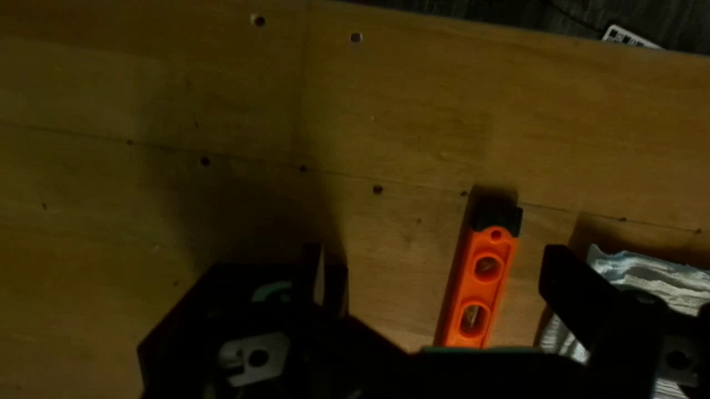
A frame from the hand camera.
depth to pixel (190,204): 383 millimetres
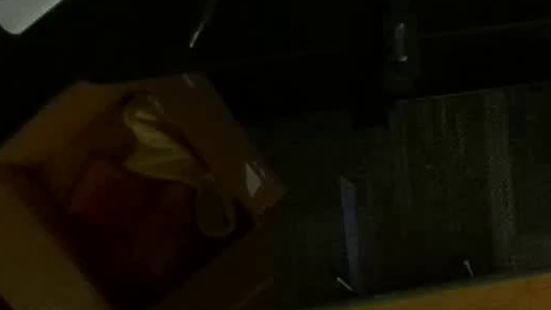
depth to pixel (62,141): 1203 millimetres
